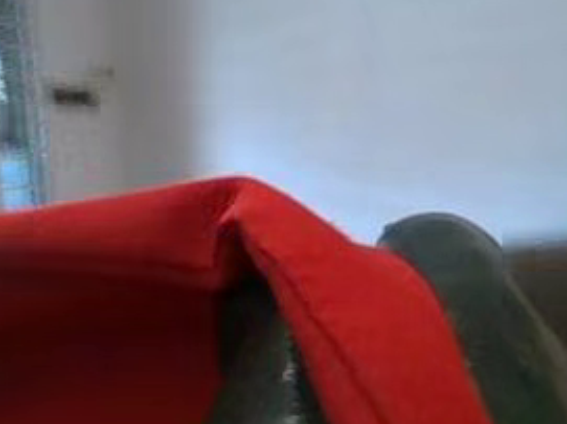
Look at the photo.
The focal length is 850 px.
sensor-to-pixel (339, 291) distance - 6.4 cm
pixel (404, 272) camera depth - 6.8 cm
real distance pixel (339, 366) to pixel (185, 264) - 2.0 cm
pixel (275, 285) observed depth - 6.7 cm
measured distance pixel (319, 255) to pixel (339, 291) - 0.4 cm
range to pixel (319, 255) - 6.7 cm
